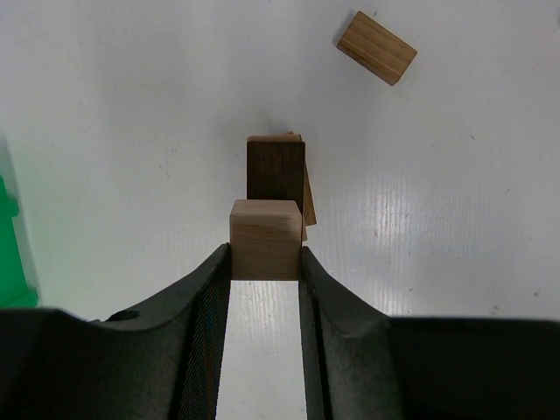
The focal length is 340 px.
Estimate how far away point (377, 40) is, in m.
0.278
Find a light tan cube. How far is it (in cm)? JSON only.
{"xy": [265, 227], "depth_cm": 14.6}
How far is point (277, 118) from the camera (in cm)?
30.3
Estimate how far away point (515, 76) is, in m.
0.292
